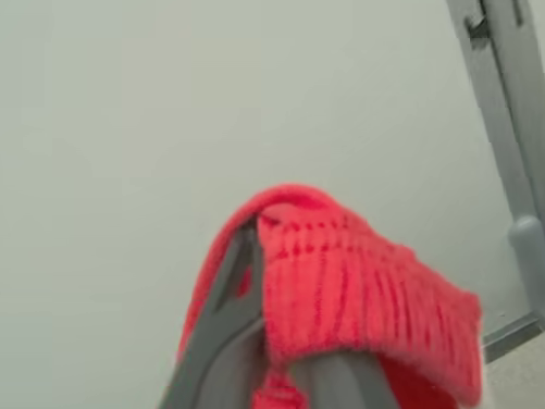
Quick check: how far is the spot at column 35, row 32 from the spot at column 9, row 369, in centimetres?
38.6 cm or so.

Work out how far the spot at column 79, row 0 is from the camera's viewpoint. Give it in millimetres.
About 437 mm.

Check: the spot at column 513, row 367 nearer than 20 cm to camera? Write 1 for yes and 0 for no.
0

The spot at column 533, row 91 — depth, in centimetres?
Roughly 55.1 cm from the viewpoint.

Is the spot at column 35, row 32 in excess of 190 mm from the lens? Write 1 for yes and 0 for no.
1

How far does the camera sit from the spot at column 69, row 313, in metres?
Roughly 0.579 m.

